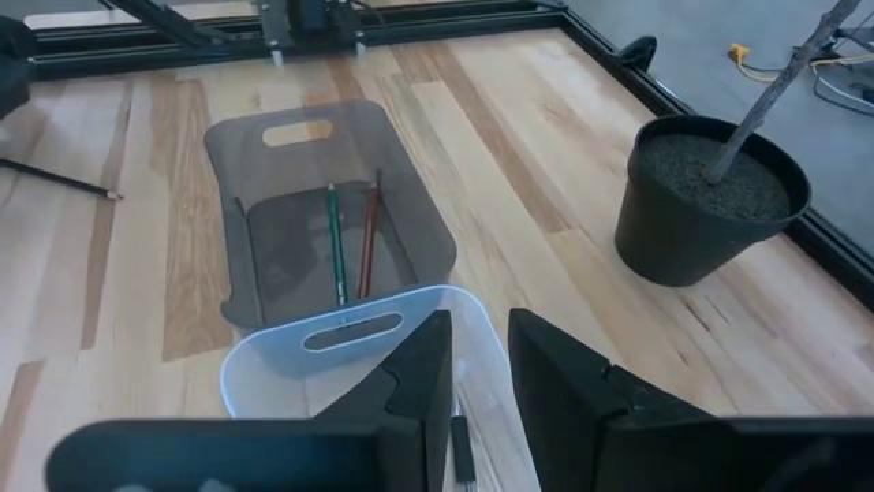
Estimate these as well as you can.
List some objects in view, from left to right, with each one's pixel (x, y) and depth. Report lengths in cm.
- gray plastic bin: [275, 213]; 39.1 cm
- clear plastic bin: [297, 369]; 28.1 cm
- green pencil: [339, 272]; 35.2 cm
- brown pencil: [372, 212]; 39.8 cm
- black pen: [463, 461]; 25.9 cm
- black plant pot: [665, 238]; 33.0 cm
- yellow cable connector: [738, 52]; 260.6 cm

